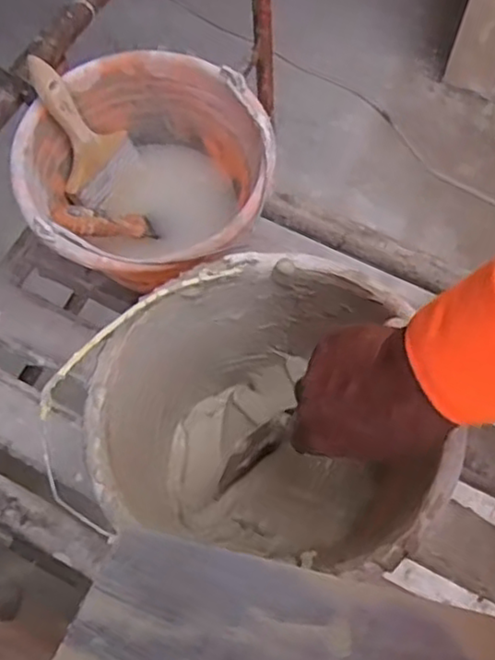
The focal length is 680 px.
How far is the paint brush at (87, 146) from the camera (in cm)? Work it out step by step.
Opposite edges: (45, 61), (93, 209)
True size across the line of sight ≈ 16.3 cm
Apparent size = √((93 − 45)² + (209 − 61)²) = 156 px
Depth = focal length × true size ÷ apparent size = 680 × 16.3 ÷ 156 = 71.1 cm
